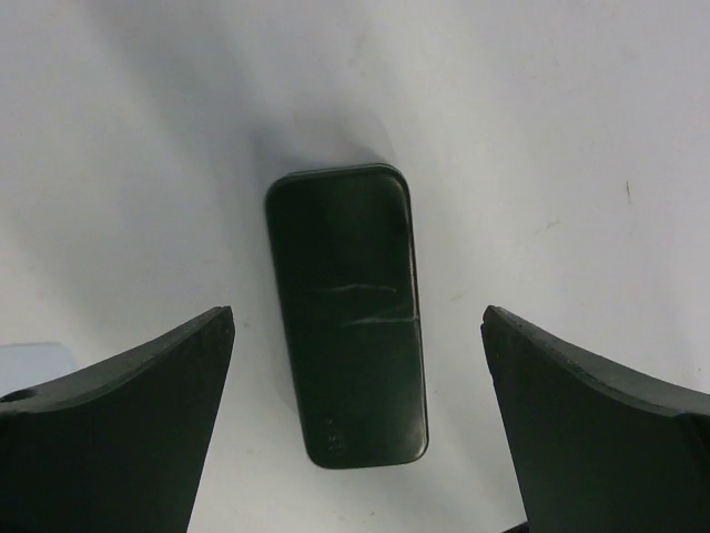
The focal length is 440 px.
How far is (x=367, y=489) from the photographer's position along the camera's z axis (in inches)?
11.06

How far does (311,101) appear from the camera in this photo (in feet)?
0.712

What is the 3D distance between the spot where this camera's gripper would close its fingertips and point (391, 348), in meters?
0.080

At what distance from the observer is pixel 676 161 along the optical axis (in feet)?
0.724

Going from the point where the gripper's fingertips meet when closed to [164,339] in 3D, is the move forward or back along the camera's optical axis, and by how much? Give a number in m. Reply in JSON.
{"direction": "back", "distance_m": 0.035}

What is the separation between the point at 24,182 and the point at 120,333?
0.316ft

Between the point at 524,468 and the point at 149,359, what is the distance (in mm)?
100

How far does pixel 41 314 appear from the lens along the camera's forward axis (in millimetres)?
253

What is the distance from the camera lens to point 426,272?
240 millimetres

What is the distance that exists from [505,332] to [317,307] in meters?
0.111

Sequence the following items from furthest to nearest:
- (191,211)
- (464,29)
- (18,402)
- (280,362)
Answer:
(280,362) → (191,211) → (464,29) → (18,402)

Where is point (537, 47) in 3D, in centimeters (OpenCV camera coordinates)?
(8.6, -10.7, 20.8)

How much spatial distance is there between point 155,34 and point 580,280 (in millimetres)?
255

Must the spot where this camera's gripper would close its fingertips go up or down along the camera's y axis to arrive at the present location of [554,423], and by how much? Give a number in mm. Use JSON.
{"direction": "down", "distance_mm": 18}

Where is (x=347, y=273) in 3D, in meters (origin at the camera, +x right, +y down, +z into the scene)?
(-0.006, 0.002, 0.214)

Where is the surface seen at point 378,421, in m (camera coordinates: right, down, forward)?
(0.010, 0.082, 0.236)

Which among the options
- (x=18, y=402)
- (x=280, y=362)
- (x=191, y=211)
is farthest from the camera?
(x=280, y=362)

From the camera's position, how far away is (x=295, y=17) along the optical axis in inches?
8.15

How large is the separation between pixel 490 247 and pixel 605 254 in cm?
6.3

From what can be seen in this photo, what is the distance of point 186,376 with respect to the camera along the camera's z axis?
11.3 cm

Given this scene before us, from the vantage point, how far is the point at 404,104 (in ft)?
0.710

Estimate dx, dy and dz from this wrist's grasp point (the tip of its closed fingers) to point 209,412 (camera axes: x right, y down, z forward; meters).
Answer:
(-0.044, 0.026, -0.020)

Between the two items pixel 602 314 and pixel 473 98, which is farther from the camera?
pixel 602 314

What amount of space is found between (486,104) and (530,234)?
7.2 centimetres

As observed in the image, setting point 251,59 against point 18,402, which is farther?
point 251,59

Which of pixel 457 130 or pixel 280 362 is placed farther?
pixel 280 362

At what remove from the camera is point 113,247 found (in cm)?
24.1
